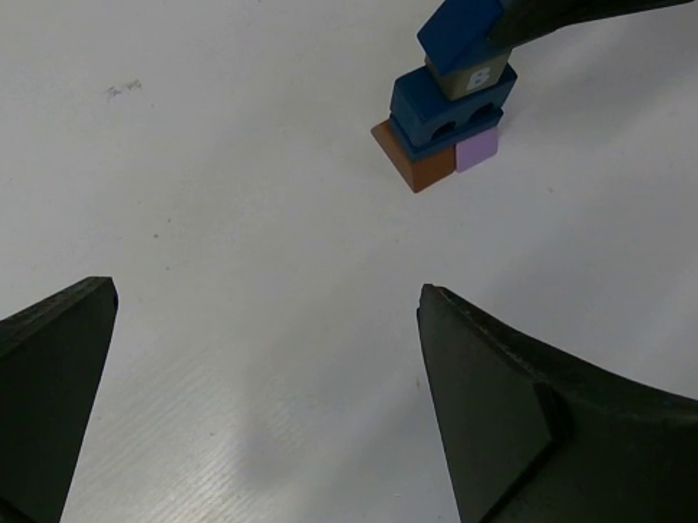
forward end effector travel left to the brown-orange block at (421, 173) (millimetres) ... 163
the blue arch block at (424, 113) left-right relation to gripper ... right
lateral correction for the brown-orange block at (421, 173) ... right
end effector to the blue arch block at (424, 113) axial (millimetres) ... 154
